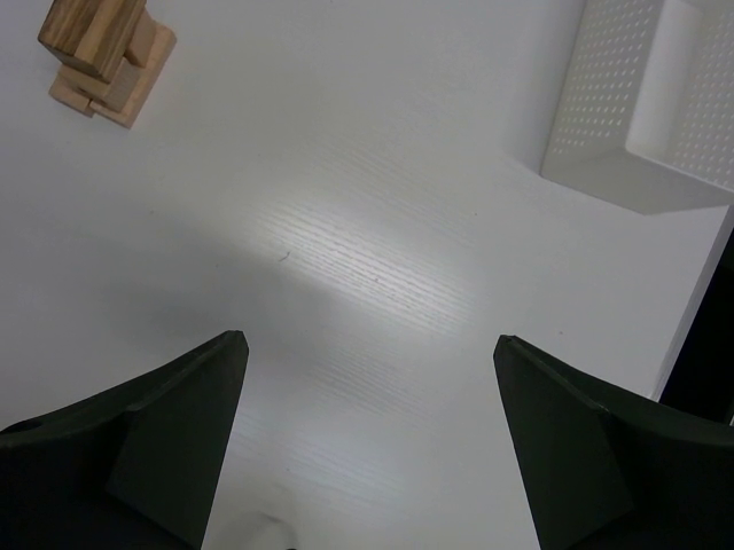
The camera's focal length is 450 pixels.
In camera coordinates, the spot at 437,105 has a depth of 369 mm.
Of the spot at 565,474 and the spot at 397,301, the one nearer the lens is the spot at 565,474.
The estimated distance from the spot at 391,416 to the spot at 437,105 is 259 mm.
From where the picture was taken, the spot at 260,289 is about 348 mm away.
The depth of the spot at 202,193 is 335 mm.
